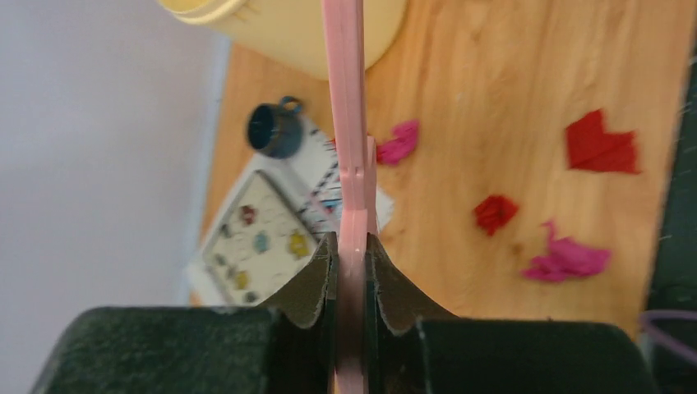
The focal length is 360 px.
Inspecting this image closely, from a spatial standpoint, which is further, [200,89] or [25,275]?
[200,89]

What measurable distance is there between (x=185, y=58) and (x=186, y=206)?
28.7 centimetres

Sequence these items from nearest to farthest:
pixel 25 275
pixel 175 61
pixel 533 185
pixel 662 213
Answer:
pixel 662 213, pixel 533 185, pixel 25 275, pixel 175 61

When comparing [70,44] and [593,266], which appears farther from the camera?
[70,44]

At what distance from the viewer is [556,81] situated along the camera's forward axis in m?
0.382

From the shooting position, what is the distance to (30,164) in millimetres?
515

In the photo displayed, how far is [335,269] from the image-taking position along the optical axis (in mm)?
107

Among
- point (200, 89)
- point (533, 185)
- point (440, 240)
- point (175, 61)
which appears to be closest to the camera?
point (533, 185)

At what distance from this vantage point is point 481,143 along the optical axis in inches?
16.63

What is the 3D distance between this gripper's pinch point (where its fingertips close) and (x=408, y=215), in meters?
0.326

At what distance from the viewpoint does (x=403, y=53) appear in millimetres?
491

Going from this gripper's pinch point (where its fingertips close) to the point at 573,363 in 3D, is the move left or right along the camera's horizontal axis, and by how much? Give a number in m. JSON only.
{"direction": "right", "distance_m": 0.021}

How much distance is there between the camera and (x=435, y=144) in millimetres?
455

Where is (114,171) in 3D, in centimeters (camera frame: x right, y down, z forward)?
(-41.2, -5.0, 60.4)

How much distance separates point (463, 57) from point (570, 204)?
21.7 centimetres

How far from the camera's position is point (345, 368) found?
10.7cm

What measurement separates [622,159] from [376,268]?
1.155ft

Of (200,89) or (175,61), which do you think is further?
(200,89)

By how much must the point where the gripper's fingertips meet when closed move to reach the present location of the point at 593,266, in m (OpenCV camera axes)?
(0.233, 0.047, 0.193)

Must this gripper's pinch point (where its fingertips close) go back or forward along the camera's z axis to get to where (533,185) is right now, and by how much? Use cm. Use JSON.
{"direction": "forward", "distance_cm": 23.8}

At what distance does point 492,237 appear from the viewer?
1.332 ft

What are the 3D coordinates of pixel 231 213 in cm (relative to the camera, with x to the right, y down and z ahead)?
(-22.3, 2.3, 64.1)

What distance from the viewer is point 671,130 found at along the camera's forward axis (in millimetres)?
326

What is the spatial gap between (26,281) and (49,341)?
0.359ft

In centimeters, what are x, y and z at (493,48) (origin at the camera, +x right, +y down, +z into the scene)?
(16.6, -18.2, 42.3)

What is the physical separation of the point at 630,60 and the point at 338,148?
1.274 feet

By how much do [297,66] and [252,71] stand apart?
0.231 meters
